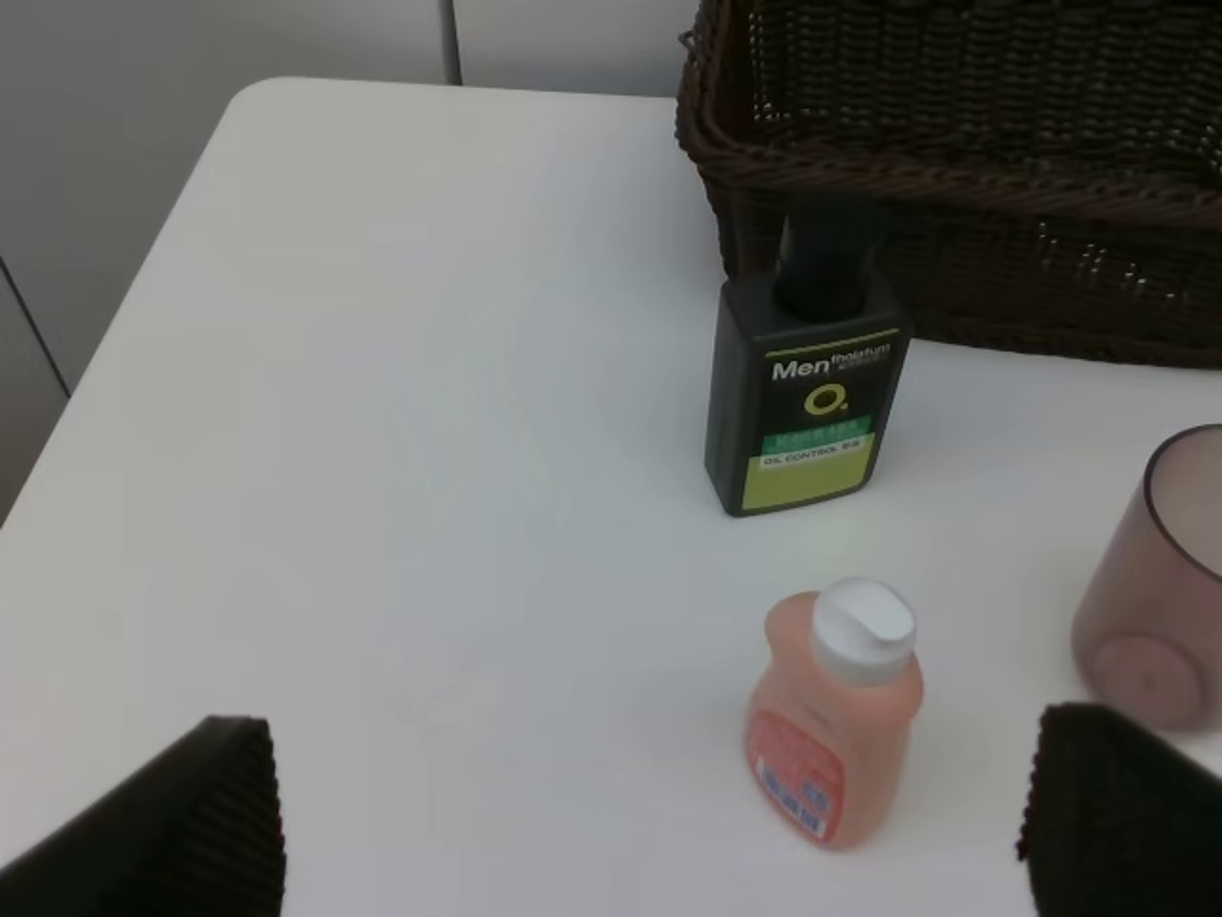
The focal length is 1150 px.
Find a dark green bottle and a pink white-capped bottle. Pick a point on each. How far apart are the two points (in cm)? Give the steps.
Dark green bottle: pixel (806, 392), depth ≈ 47.4 cm
Pink white-capped bottle: pixel (835, 726), depth ≈ 38.2 cm
Gap across the image ≈ 11.6 cm
Depth gap = 47.4 - 38.2 = 9.2 cm
Total distance = sqrt(gap across the image^2 + depth gap^2) = sqrt(11.6^2 + 9.2^2) = 14.8 cm
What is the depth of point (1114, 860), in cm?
10.4
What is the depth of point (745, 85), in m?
0.674
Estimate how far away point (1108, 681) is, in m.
0.452
